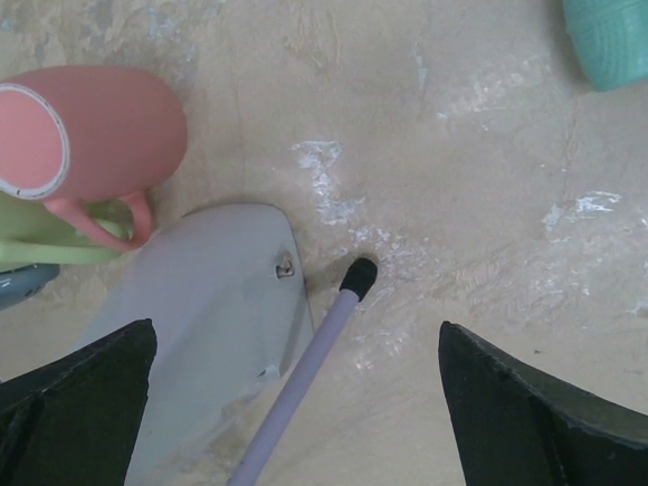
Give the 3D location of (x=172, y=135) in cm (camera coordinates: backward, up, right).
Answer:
(-31.1, 6.9, -9.8)

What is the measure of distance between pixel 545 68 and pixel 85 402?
0.284m

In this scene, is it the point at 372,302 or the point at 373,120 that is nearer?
the point at 373,120

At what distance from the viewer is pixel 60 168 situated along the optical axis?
0.237 meters

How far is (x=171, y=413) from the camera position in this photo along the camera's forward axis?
202 mm

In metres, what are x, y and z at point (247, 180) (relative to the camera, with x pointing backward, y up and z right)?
(-0.328, 0.042, -0.052)

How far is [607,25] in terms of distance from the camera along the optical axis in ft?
0.756

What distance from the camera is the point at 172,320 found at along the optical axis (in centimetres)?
22.6

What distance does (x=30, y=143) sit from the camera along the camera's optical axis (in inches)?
9.28

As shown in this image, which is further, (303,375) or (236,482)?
(303,375)

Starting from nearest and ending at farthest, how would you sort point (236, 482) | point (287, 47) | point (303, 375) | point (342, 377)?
point (236, 482)
point (303, 375)
point (287, 47)
point (342, 377)

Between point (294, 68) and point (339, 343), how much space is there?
0.191m

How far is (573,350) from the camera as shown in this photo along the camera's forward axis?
320 mm

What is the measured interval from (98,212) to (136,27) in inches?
4.93

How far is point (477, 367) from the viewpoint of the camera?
11.2cm

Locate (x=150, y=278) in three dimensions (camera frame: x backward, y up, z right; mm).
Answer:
(-256, -19, -93)

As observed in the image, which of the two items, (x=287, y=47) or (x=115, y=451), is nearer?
(x=115, y=451)

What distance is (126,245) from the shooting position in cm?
30.5

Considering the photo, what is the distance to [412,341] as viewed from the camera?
1.113 ft

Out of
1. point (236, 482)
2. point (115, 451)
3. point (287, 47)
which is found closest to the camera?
point (115, 451)

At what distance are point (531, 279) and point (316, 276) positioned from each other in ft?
0.468

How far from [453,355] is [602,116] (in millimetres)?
220

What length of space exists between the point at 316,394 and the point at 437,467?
10.9 cm
